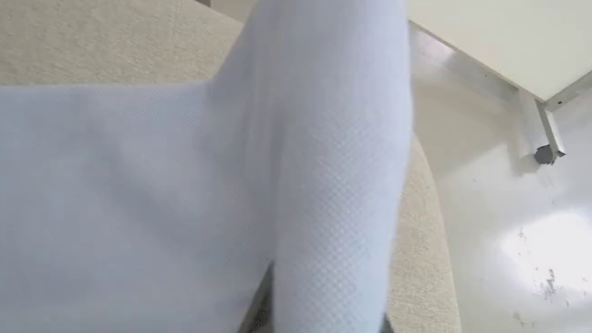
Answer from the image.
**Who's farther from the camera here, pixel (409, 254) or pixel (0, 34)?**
pixel (409, 254)

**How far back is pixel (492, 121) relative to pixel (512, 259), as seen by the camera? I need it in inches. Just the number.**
10.5

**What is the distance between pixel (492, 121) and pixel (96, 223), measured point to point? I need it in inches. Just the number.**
49.6

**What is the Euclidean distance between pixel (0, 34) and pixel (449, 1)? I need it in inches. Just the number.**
40.1

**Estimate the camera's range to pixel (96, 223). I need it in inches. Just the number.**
6.7

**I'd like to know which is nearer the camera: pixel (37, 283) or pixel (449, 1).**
pixel (37, 283)

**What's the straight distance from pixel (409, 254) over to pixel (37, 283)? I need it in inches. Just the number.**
9.1

